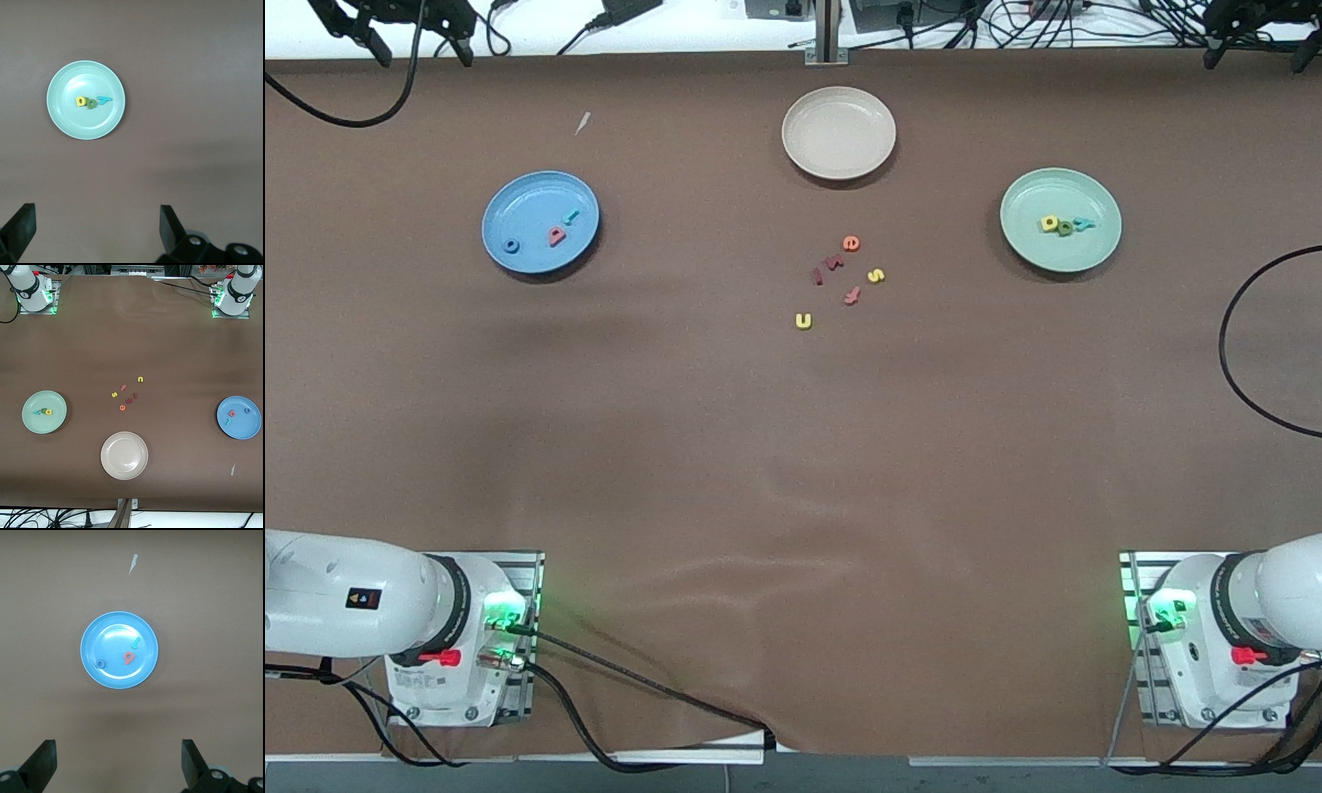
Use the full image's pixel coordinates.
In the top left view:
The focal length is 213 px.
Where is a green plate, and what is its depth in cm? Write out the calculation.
Position in the image: (85, 76)
Edges: (57, 72), (114, 128)
Apparent size = √((114 − 57)² + (128 − 72)²) = 80 px
True size ≈ 20.2 cm
Depth = focal length × true size / apparent size = 213 × 20.2 / 80 = 53.8 cm
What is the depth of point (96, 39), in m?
0.54
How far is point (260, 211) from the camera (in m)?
0.60
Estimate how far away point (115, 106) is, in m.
0.55
